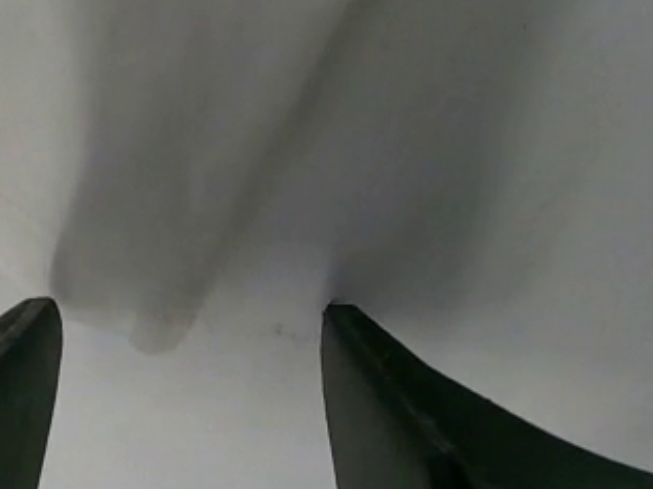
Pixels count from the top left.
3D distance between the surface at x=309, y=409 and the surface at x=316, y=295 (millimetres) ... 34
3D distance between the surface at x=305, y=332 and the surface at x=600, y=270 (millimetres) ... 54
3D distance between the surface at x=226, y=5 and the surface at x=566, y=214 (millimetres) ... 62
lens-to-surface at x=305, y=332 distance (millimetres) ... 158
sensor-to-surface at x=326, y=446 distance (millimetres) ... 181
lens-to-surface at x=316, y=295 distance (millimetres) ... 151
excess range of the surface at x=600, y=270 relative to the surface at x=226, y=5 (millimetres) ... 24
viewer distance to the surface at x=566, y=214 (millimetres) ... 132
